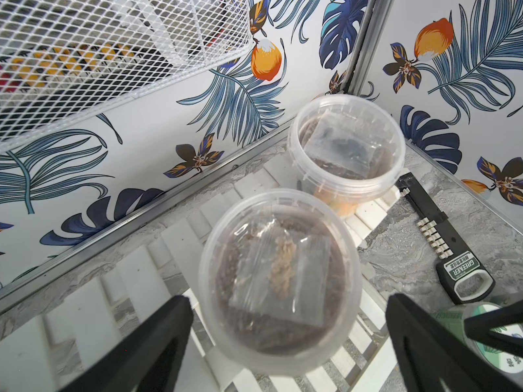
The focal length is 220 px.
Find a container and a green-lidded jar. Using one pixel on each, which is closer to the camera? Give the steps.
Container: pixel (345, 138), depth ≈ 13.3 cm
Green-lidded jar: pixel (506, 362), depth ≈ 29.7 cm
Depths: 13.3 < 29.7
Closer: container
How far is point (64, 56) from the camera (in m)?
0.152
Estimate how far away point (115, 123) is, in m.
0.339
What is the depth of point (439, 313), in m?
0.385
